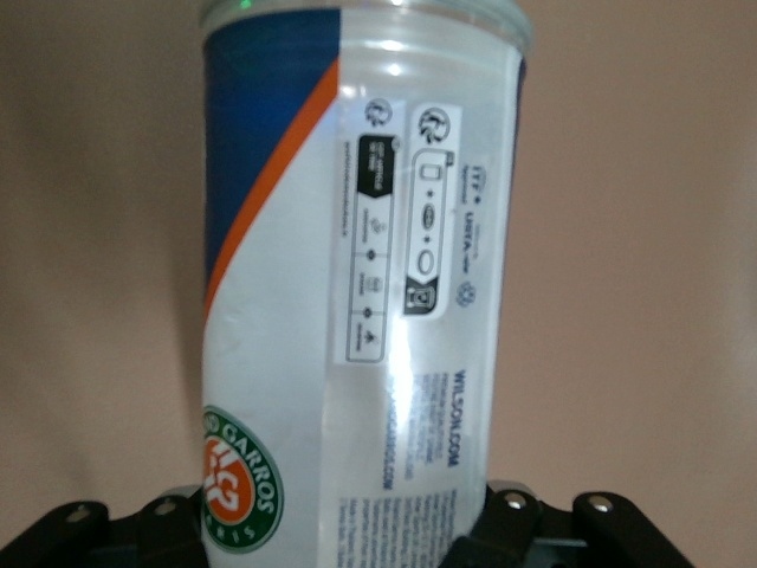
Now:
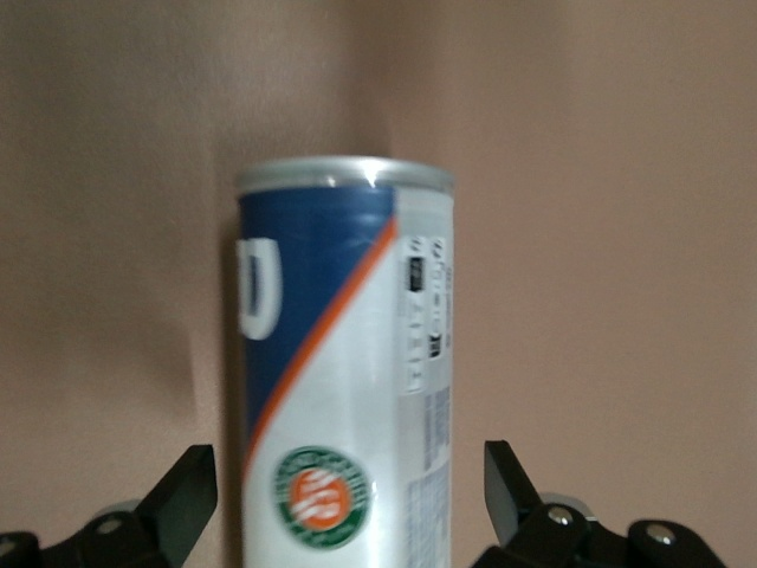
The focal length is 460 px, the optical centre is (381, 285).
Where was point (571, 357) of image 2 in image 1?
[537, 253]
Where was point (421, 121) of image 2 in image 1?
hidden
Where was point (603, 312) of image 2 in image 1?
[570, 215]
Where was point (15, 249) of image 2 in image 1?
[77, 144]
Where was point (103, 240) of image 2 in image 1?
[139, 139]
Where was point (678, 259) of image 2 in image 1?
[649, 169]
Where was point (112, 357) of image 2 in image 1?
[149, 229]
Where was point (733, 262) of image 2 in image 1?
[711, 173]
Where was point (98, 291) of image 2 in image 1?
[137, 178]
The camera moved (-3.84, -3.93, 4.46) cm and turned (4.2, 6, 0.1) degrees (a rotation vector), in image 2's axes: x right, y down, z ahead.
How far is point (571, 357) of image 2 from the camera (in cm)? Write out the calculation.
Match in image 1: (537, 253)
Lens distortion: small
With the camera's turn undone = (537, 253) rotated by (-4.2, -6, -0.1) degrees = (485, 287)
Disparity in x = 485 - 571 = -86 px
Pixels from centre = 485 - 381 = 104 px
Depth = (focal length · move right - pixels from centre · move ahead) / disparity = (460 · (-3.84) - 104 · 4.46) / (-86) = (-1766.4 - 463.84) / (-86) = -2230.24 / (-86) = 25.9 cm
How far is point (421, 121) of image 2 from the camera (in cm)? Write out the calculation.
Match in image 1: hidden, so can't triangulate
Estimated depth ≈ 21.8 cm
